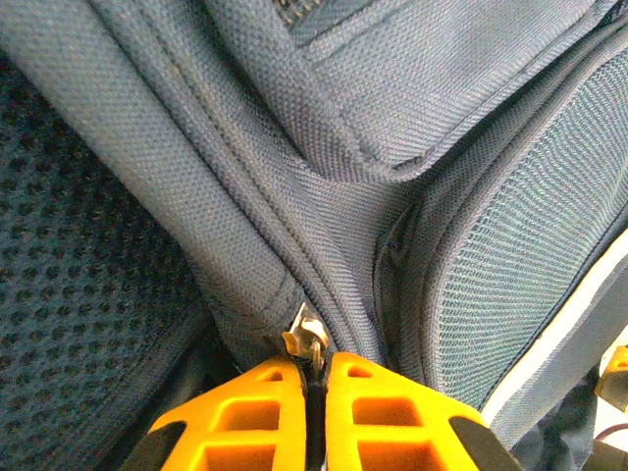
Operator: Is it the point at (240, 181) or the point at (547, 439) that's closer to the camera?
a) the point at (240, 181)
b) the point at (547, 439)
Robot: a
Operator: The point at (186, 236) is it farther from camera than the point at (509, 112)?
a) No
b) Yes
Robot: a
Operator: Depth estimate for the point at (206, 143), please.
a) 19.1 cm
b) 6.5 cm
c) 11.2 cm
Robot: b
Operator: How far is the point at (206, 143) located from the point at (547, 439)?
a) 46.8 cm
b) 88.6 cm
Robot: a
